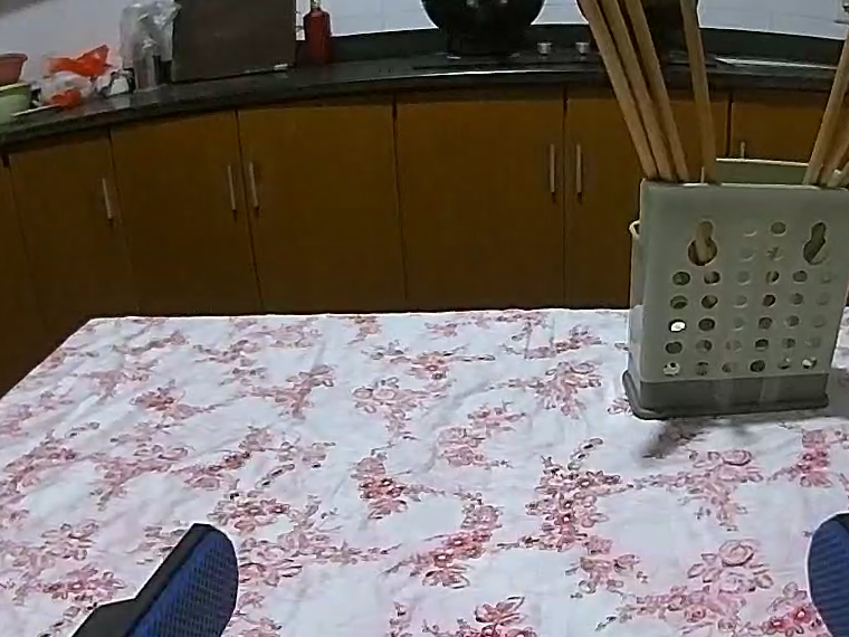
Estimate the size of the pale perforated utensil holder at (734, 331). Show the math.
Physical size ≈ 15.4 cm
Edges: (739, 411), (751, 160)
Size in pixels = √((751 - 739)² + (411 - 160)²) = 251 px
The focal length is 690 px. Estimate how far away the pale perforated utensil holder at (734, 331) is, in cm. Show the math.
Depth = focal length · physical size / size in pixels = 690 · 15.4 / 251 = 42.3 cm
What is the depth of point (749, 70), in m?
1.465
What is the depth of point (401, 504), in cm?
33.6
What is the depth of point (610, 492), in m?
0.342
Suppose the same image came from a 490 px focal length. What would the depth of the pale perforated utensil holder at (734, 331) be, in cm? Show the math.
Depth = focal length · physical size / size in pixels = 490 · 15.4 / 251 = 30.1 cm
